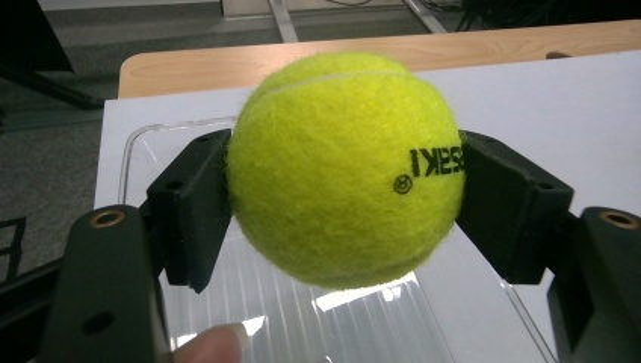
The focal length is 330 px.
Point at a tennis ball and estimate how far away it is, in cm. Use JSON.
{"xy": [345, 174], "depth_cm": 7.8}
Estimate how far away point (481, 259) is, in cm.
23.2
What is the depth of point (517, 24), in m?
1.529
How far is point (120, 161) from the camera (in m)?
0.251
